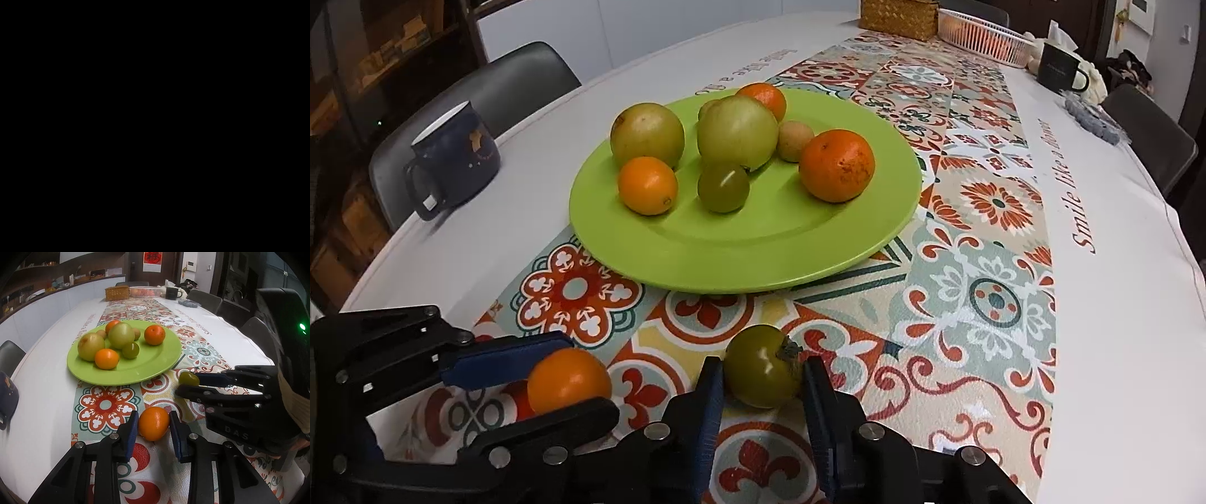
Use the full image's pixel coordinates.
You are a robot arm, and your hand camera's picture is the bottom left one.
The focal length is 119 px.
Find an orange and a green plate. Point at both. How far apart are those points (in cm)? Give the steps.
Orange: at (153, 423), depth: about 10.4 cm
Green plate: at (155, 372), depth: about 15.7 cm
Offset across the image: about 5.1 cm
Depth offset = 15.7 - 10.4 = 5.3 cm
Straight-line distance = sqrt(offset across the image^2 + depth offset^2) = sqrt(5.1^2 + 5.3^2) = 7.4 cm
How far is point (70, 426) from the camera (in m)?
0.118
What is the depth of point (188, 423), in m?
0.134
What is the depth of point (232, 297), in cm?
170.5
